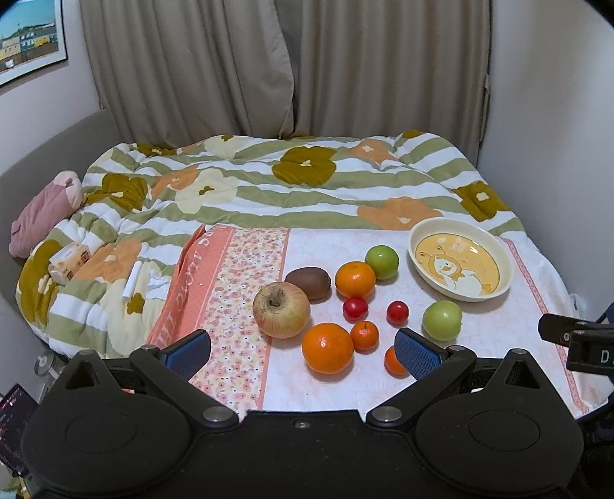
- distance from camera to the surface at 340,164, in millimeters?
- 1009 mm.
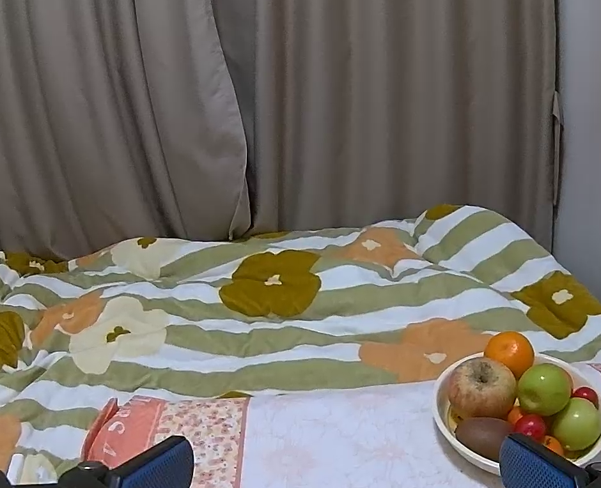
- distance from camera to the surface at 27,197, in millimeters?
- 1499 mm.
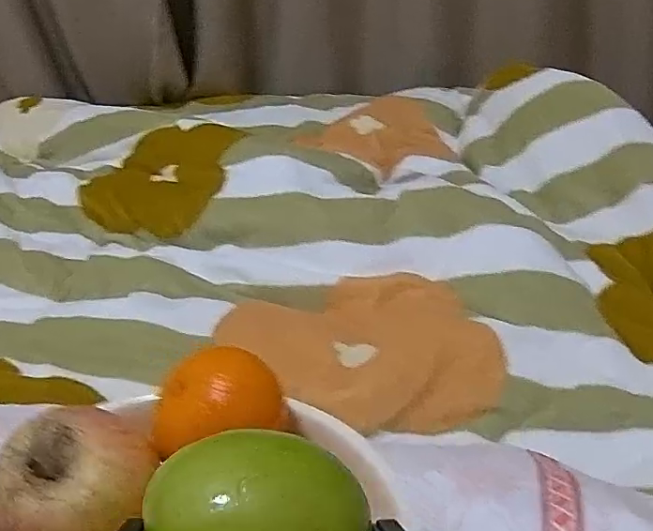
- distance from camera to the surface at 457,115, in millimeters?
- 1144 mm.
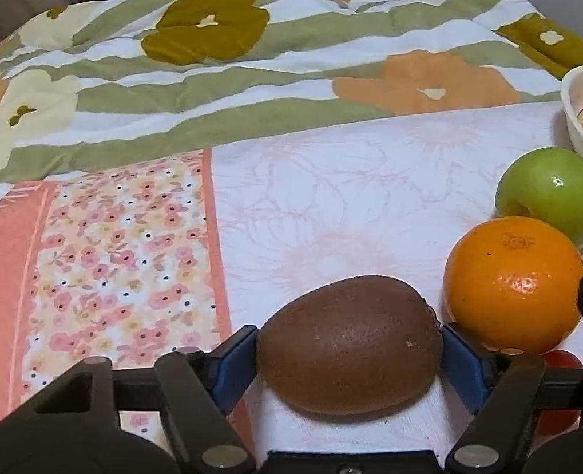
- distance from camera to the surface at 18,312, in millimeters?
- 187 mm.
